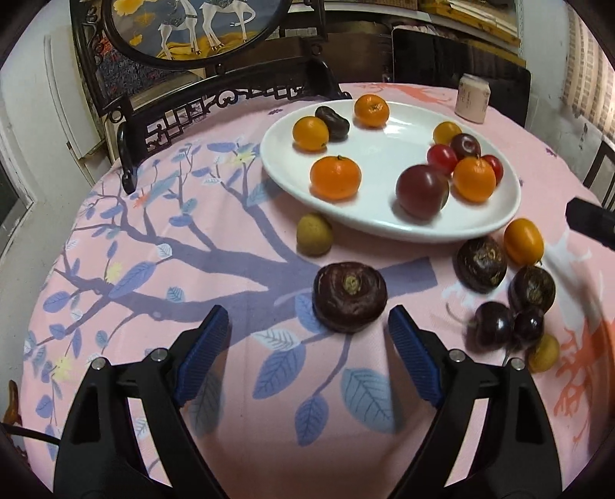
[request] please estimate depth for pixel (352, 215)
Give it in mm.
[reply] Around 128 mm
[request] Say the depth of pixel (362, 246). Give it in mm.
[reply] Around 161 mm
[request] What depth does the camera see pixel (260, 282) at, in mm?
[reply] Around 148 mm
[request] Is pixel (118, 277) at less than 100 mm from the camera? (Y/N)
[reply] N
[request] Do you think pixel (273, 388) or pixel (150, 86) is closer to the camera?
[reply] Pixel (273, 388)
